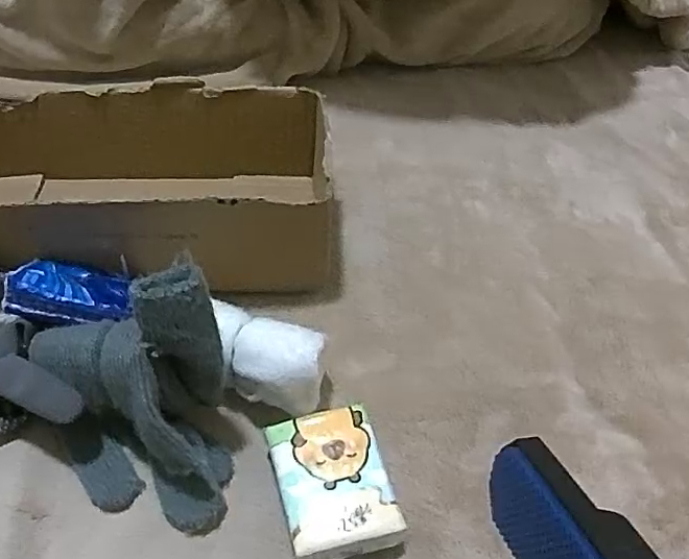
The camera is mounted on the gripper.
Where along the depth axis is the surface at column 660, row 351, counting from the camera in mm? Just the number.

344

Where along the depth axis is the surface at column 541, row 14, counting from the camera in mm? Just the number.

585

Give me the range from the camera to the surface at column 114, row 99. Answer in mm. Just the number.

393

